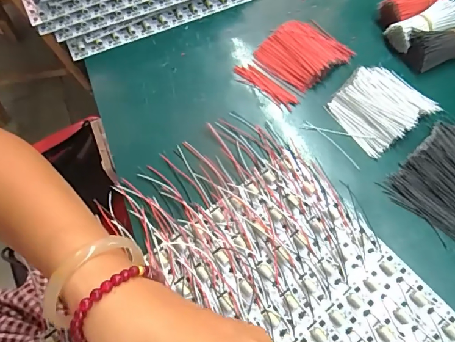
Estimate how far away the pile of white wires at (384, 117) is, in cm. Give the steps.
Edges: (353, 70), (410, 130)
True size ≈ 9.5 cm
Size in pixels = √((410 - 353)² + (130 - 70)²) = 83 px
Focal length ≈ 370 px
Distance = focal length × true size / size in pixels = 370 × 9.5 / 83 = 42.3 cm
